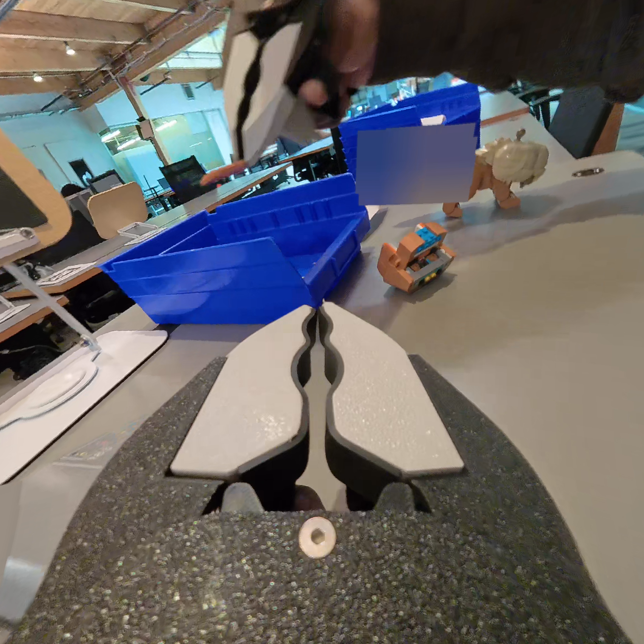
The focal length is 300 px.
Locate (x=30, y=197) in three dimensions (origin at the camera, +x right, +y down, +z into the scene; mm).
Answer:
(-358, -152, 376)

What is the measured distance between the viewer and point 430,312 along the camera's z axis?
0.28m

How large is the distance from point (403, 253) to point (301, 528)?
272 mm

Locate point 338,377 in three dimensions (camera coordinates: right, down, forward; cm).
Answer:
(0.5, 1.7, 9.0)

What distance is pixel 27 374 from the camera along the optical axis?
1.73m

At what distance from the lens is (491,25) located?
0.27 metres

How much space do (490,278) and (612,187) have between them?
24.2 cm

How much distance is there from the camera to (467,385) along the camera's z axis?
204mm

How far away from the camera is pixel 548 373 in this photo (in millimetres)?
194

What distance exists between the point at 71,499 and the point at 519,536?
208 millimetres

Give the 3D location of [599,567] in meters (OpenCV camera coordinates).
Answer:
(0.108, 0.095, 0.116)

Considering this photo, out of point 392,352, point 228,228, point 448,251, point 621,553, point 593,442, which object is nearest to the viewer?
point 392,352

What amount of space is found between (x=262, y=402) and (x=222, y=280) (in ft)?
0.87

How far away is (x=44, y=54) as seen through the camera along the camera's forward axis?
16.531ft

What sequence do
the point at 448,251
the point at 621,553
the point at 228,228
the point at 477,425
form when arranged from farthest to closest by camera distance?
the point at 228,228 → the point at 448,251 → the point at 621,553 → the point at 477,425

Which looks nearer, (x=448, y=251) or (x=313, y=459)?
(x=313, y=459)

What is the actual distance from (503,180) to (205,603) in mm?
480

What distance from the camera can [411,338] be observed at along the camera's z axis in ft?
0.85

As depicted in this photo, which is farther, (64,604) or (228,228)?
(228,228)

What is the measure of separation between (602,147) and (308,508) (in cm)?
179.1

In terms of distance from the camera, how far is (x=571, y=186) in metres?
0.42

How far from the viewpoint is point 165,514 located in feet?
0.18

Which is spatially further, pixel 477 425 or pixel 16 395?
pixel 16 395
